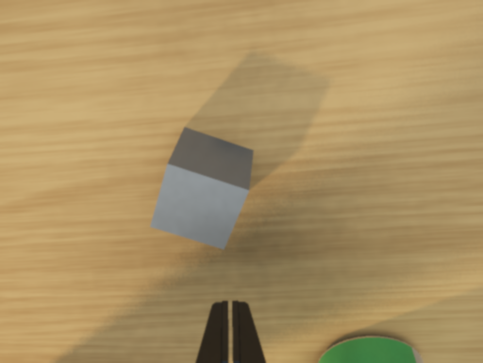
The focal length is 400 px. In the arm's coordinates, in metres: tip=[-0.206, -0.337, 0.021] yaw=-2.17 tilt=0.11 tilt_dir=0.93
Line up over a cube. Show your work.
Cube: at (203, 188)
Spot straight below the gripper: (243, 201)
Offset right in the picture ≈ -0.016 m
Offset up in the picture ≈ 0.006 m
Picture right, in the arm's axes = (cos(yaw), sin(yaw)) = (cos(-2.17), sin(-2.17)) = (-0.564, -0.826)
Picture up, in the arm's axes = (-sin(yaw), cos(yaw)) = (0.826, -0.564)
Move = offset right × picture right + offset up × picture up = -0.016 × (-0.564, -0.826) + 0.006 × (0.826, -0.564) = (0.014, 0.010) m
New position = tip + move = (-0.206, -0.337) + (0.014, 0.010) = (-0.192, -0.327) m
Distance to move = √(0.014² + 0.010²) = 0.017 m
Lined up already (within 0.02 m)? 0.017 < 0.02, so yes
